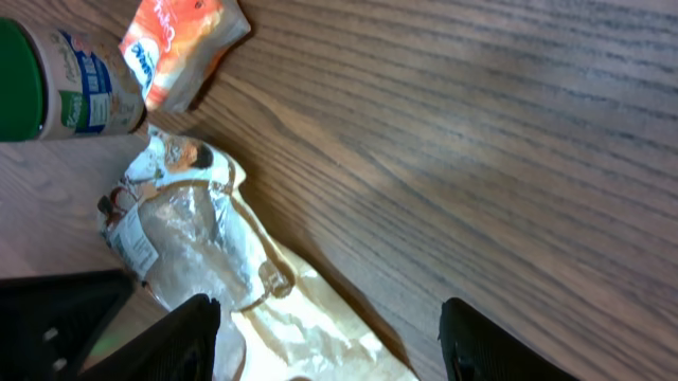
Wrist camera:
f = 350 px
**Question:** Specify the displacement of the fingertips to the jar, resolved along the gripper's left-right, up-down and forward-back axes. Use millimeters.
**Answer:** left by 147 mm, up by 42 mm, forward by 119 mm

